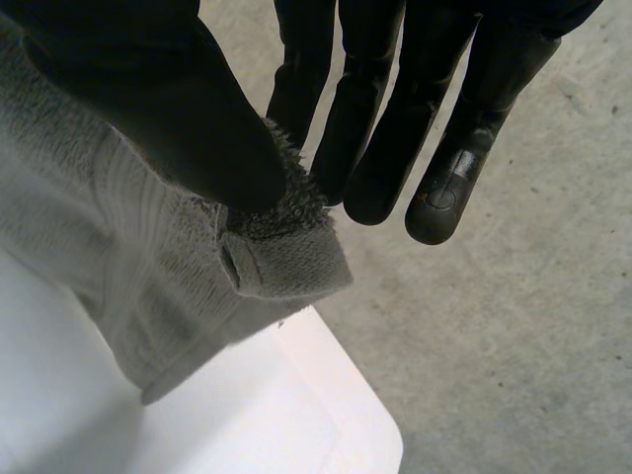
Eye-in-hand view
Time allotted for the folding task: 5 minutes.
For this image, determine the depth of the grey floor at pixel (513, 327). Give it in metres. Format: JSON

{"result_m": 0.655}

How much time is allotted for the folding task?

The time allotted for the folding task is 5 minutes.

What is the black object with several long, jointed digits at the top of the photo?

It is a robotic hand.

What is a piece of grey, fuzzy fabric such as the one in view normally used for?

Drying or wiping

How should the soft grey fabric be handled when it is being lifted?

It should be pinched firmly but gently by its edge so that it does not slip or snag.

